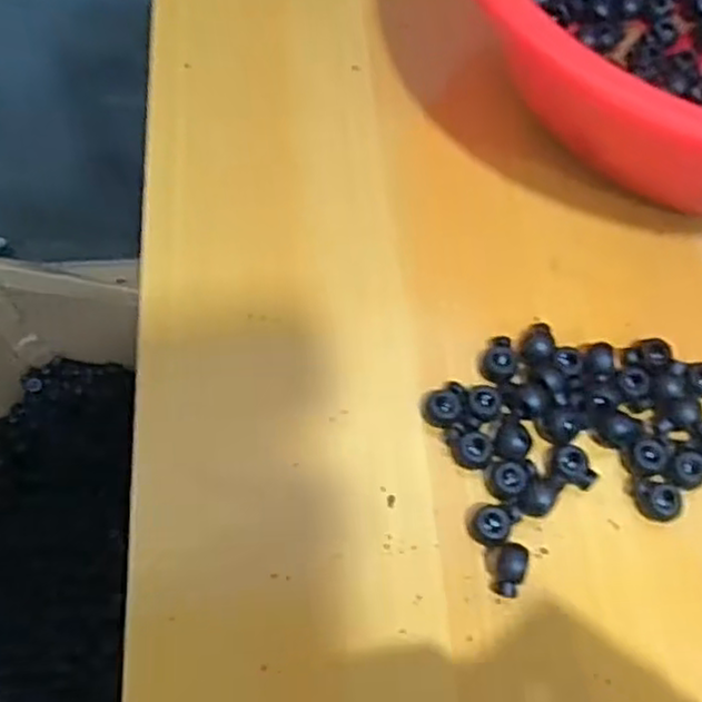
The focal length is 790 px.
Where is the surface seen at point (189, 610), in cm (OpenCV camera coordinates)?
(-6.8, 11.0, 33.2)

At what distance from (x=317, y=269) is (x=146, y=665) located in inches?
7.96

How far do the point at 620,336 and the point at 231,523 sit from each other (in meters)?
0.21

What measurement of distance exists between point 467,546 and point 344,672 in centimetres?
7.4

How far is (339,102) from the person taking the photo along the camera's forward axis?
46.1cm

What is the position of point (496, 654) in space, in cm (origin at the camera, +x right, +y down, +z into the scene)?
(6.1, 12.6, 32.1)

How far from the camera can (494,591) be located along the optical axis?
332 millimetres

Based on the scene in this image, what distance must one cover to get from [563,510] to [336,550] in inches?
4.07

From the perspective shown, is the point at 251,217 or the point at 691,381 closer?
the point at 691,381

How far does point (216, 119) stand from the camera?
45.1 centimetres

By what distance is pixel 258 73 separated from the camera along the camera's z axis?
1.536 ft

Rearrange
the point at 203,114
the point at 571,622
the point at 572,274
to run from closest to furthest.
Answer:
the point at 571,622 → the point at 572,274 → the point at 203,114

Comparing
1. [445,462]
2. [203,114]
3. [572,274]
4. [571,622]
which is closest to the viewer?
[571,622]

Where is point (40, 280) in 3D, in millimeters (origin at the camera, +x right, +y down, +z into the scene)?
(-300, -67, 780)

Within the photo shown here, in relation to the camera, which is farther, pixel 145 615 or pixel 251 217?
pixel 251 217

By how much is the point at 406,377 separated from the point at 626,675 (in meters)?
0.16

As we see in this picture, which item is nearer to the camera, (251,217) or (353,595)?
(353,595)

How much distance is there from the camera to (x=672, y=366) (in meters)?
0.36

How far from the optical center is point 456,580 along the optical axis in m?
0.34

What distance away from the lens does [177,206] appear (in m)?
0.42

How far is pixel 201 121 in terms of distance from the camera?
450 mm

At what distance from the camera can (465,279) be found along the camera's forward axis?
40.4 centimetres

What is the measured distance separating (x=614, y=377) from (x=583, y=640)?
0.398ft
